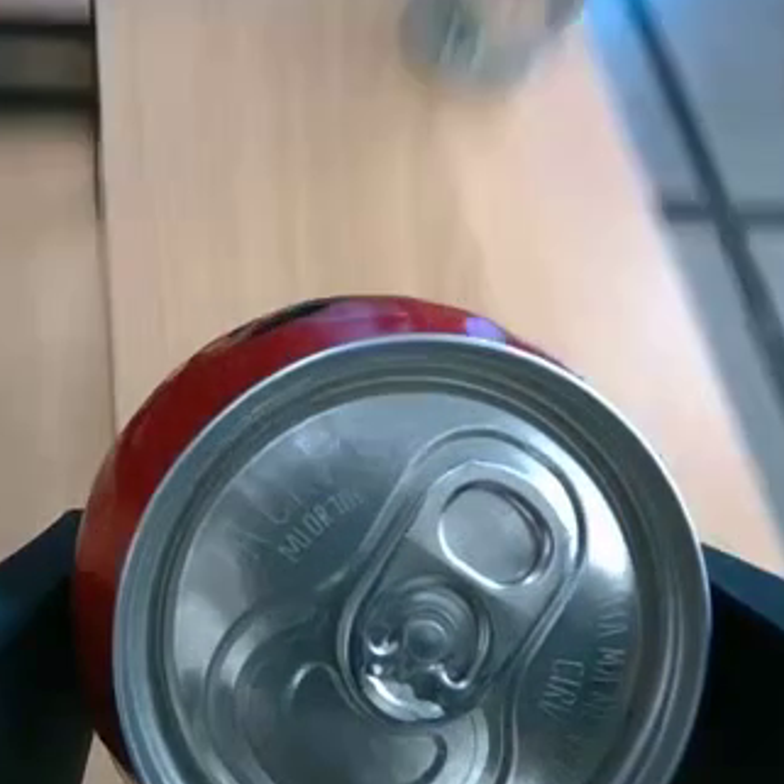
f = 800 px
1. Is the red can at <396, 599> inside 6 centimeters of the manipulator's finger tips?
yes
